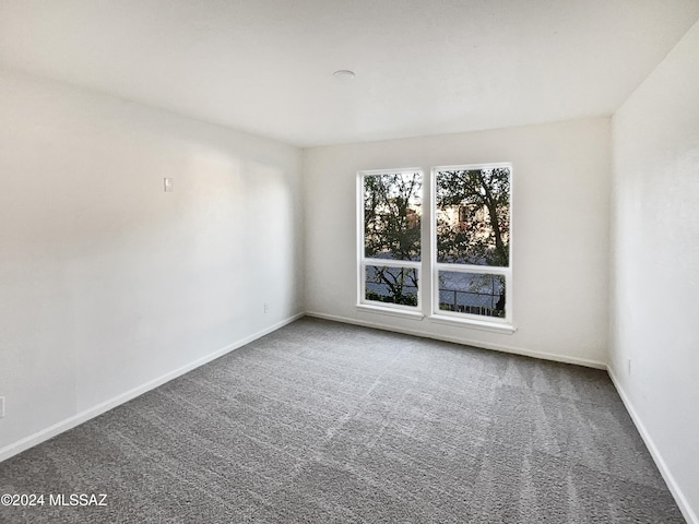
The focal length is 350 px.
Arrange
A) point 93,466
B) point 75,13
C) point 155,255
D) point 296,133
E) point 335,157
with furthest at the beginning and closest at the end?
point 335,157 > point 296,133 > point 155,255 > point 93,466 > point 75,13

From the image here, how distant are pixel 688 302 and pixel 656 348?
1.79 feet

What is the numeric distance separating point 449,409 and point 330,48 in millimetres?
2596

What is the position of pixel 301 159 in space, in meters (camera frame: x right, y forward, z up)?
(-0.67, 4.94, 1.44)

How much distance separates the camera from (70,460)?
7.02 feet

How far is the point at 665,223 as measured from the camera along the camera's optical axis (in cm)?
200

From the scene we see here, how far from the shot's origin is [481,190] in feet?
13.0

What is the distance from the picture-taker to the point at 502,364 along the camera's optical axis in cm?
353

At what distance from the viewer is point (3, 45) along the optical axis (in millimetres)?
1860

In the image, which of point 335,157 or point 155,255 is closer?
point 155,255

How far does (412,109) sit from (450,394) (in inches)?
97.3

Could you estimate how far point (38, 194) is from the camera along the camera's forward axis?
7.48ft

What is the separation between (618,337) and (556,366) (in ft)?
2.17

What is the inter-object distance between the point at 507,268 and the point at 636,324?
56.2 inches

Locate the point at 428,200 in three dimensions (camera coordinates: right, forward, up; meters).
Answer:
(0.94, 4.18, 0.73)

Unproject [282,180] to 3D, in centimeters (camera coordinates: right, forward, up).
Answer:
(-88, 457, 106)

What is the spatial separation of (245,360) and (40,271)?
1873 millimetres

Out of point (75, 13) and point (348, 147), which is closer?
point (75, 13)

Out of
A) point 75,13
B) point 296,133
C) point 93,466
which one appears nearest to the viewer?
point 75,13

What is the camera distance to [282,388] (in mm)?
3035

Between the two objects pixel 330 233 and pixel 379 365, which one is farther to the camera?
pixel 330 233

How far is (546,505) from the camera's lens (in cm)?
178

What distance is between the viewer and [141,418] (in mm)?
2580
